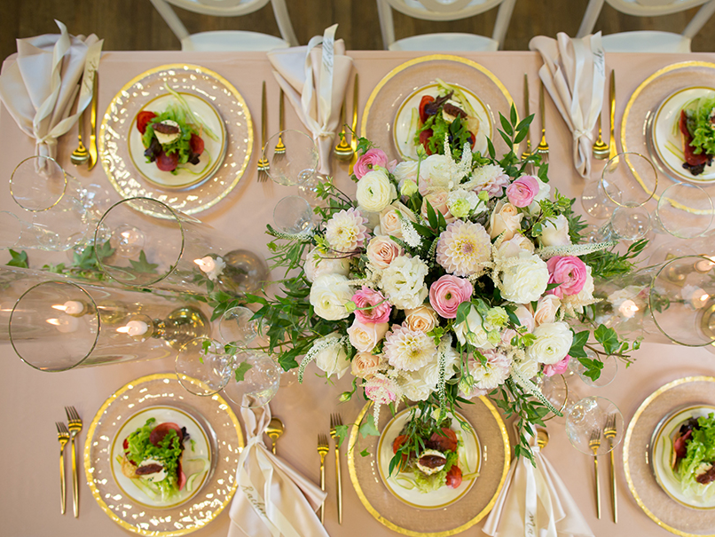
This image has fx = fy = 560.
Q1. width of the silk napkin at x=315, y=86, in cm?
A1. Looks like 14.0 centimeters.

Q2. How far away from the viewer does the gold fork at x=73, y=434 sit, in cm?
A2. Looks like 114.0 centimeters.

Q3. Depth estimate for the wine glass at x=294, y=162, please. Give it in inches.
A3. Estimated at 43.6 inches.

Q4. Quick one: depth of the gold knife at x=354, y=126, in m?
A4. The camera is 1.176 meters from the gold knife at x=354, y=126.

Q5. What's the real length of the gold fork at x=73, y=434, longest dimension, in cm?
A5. Roughly 22.4 centimeters at its longest.

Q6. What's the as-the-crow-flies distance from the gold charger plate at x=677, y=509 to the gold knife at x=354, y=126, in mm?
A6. Looks like 1015 millimeters.

